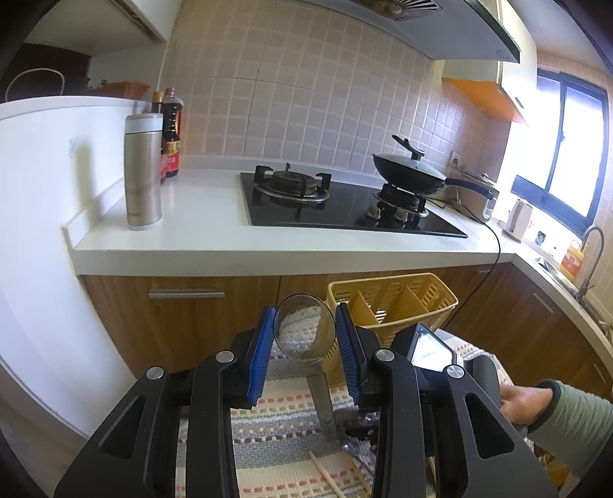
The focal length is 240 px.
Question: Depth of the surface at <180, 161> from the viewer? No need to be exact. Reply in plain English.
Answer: The distance from the camera to the surface at <180, 161> is 728 millimeters.

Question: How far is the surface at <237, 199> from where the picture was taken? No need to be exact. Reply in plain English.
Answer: Looking through the camera, the surface at <237, 199> is about 538 millimeters away.

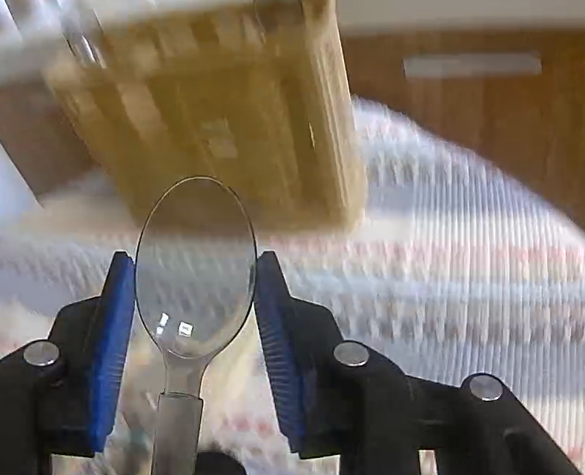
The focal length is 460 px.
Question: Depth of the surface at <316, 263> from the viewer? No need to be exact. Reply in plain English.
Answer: The distance from the camera to the surface at <316, 263> is 297 millimeters.

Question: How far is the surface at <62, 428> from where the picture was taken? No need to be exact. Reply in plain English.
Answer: Looking through the camera, the surface at <62, 428> is about 62 millimeters away.

